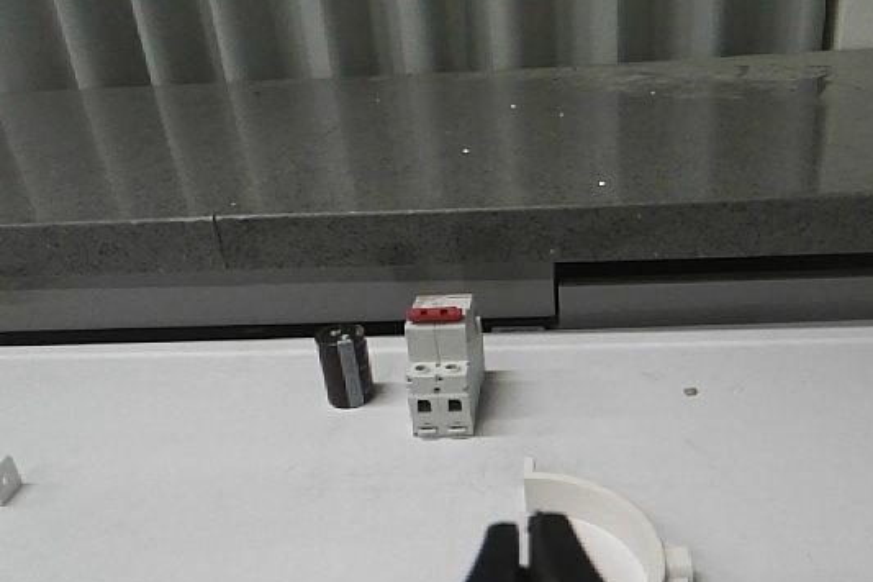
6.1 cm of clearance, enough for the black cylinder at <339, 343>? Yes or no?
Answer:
yes
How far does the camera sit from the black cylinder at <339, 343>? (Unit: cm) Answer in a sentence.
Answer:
The black cylinder at <339, 343> is at a depth of 48.7 cm.
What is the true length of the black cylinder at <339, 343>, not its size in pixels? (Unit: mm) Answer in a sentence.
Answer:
The estimate for the length of the black cylinder at <339, 343> is 51 mm.
